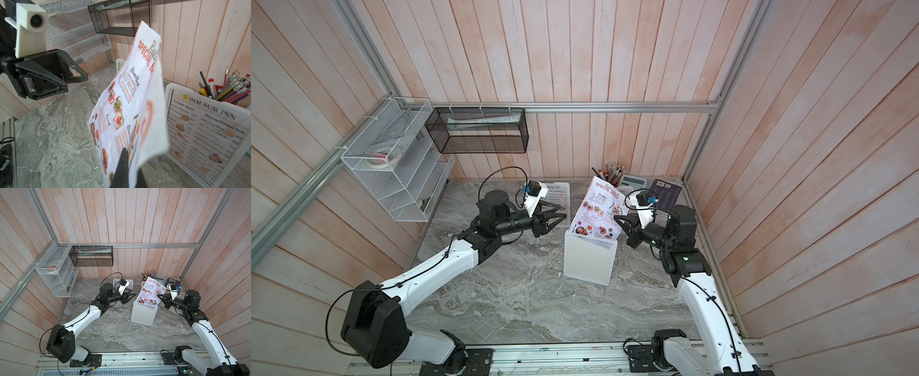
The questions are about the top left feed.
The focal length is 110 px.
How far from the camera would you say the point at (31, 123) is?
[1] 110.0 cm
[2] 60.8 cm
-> 2
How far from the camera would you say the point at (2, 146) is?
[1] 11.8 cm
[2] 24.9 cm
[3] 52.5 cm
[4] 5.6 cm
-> 3
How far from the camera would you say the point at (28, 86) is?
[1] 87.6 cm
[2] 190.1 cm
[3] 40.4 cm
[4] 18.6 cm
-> 4
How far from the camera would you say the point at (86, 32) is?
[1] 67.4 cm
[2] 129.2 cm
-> 1
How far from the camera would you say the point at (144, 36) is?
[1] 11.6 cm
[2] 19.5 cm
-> 1
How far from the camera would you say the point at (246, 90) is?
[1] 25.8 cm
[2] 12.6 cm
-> 1
